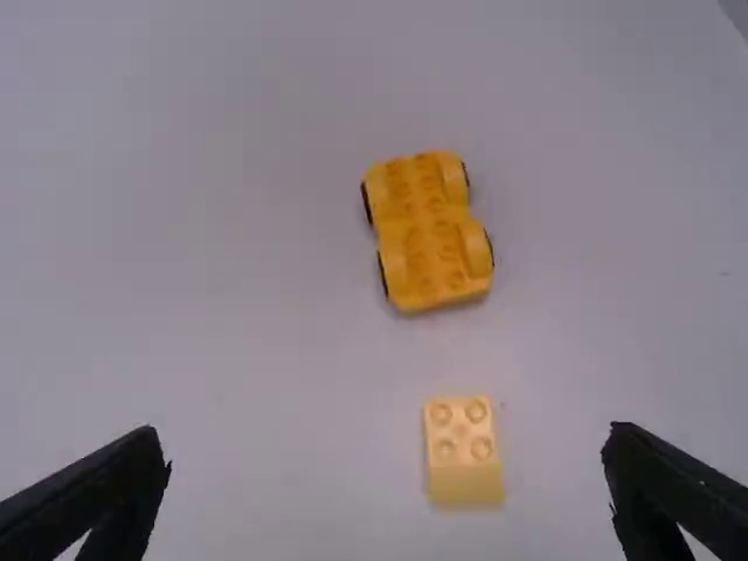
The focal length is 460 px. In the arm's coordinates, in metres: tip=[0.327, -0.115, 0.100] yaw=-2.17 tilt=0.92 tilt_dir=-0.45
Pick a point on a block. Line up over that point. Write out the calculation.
Block: at (465, 451)
Going straight down, the gripper lands at: (437, 479)
Offset right in the picture ≈ 0.014 m
Offset up in the picture ≈ 0.012 m
Picture right, in the arm's axes = (cos(yaw), sin(yaw)) = (cos(-2.17), sin(-2.17)) = (-0.564, -0.826)
Picture up, in the arm's axes = (-sin(yaw), cos(yaw)) = (0.826, -0.564)
Move = offset right × picture right + offset up × picture up = 0.014 × (-0.564, -0.826) + 0.012 × (0.826, -0.564) = (0.002, -0.018) m
Goal = tip + move = (0.327, -0.115) + (0.002, -0.018) = (0.329, -0.133) m
Distance to move = √(0.002² + (-0.018)²) = 0.018 m
Lined up before moving (within 0.02 m)? 0.018 < 0.02, so yes
